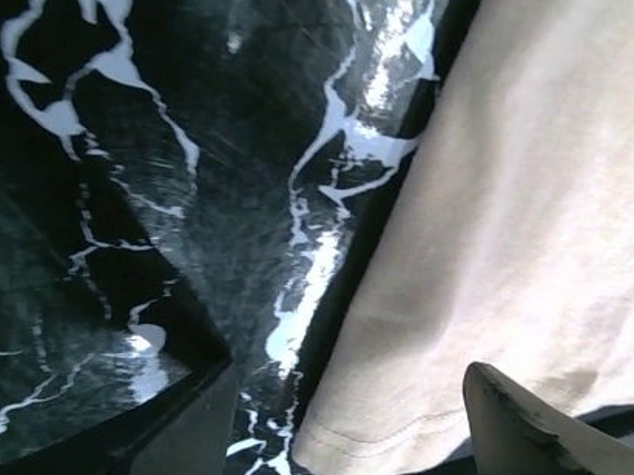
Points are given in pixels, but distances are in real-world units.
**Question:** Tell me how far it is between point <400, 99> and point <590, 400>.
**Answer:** 16.7 centimeters

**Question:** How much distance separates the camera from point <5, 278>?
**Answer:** 11.0 centimeters

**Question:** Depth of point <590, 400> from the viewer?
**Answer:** 22.3 centimeters

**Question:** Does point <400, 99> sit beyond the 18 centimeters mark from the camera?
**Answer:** no

